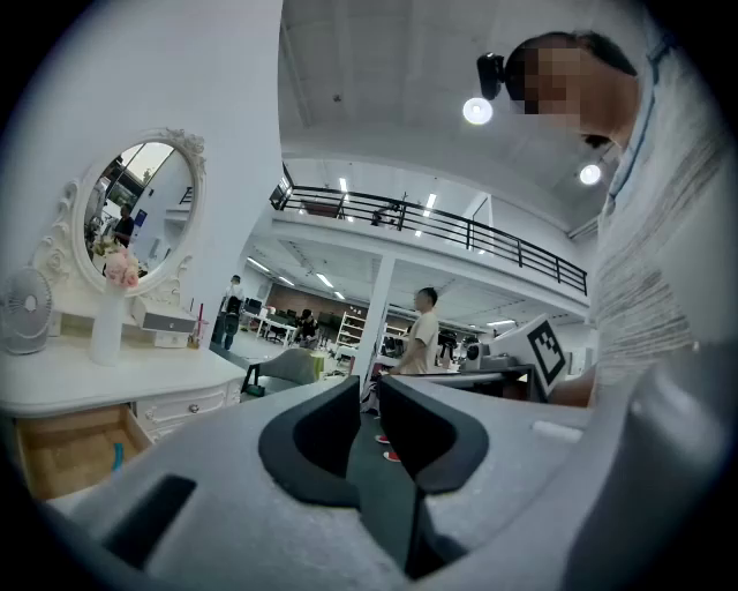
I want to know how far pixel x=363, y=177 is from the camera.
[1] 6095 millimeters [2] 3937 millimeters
2
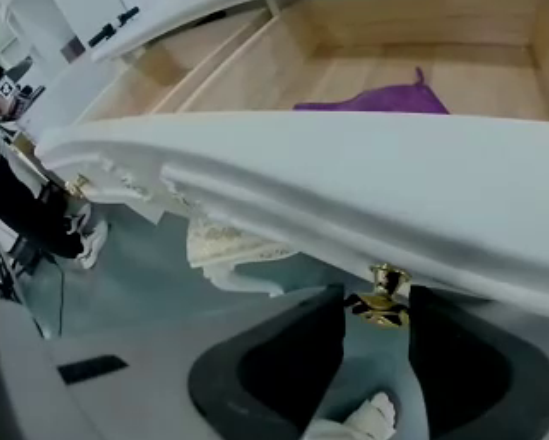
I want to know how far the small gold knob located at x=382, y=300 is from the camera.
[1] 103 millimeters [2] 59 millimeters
1
